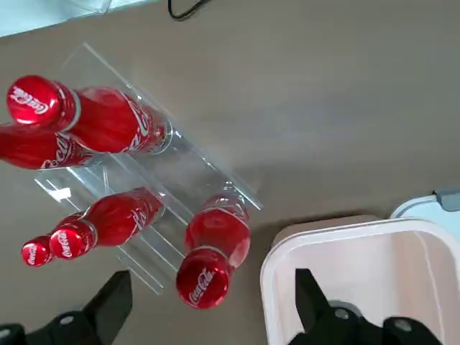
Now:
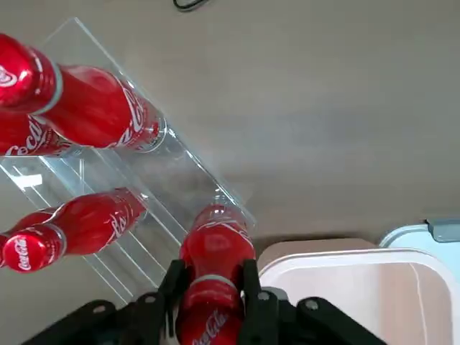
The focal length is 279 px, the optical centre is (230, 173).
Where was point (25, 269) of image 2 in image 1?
[68, 256]
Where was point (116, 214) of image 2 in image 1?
[136, 210]
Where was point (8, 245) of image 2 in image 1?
[52, 239]
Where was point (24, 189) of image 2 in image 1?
[57, 199]
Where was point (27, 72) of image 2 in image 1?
[54, 101]
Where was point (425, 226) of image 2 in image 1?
[434, 197]
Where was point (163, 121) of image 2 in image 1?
[169, 125]
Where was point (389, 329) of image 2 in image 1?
[406, 299]
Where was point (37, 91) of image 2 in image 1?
[63, 113]
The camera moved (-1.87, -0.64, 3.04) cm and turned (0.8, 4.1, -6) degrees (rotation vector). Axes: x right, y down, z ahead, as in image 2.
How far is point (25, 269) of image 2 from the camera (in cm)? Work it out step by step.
Same point in image 1: (68, 256)
Lens distortion: small
Without the rotation = (68, 256) rotated by (-0.8, -4.1, 6) degrees = (31, 245)
Parallax in y = 245 - 269 = -24 px
Pixels from centre = 245 - 173 = 72 px
Depth = (focal length * move down - pixels from centre * move ahead) / parallax = (279 * (-0.64) - 72 * 3.04) / (-24) = (-178.56 - 218.88) / (-24) = -397.44 / (-24) = 16.6 cm
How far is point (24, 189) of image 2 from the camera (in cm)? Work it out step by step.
Same point in image 1: (57, 199)
Lens distortion: small
Without the rotation = (57, 199) rotated by (-0.8, -4.1, 6) degrees = (26, 184)
Parallax in y = 184 - 189 = -5 px, too small to triangulate
Depth by eye ~ 43.8 cm
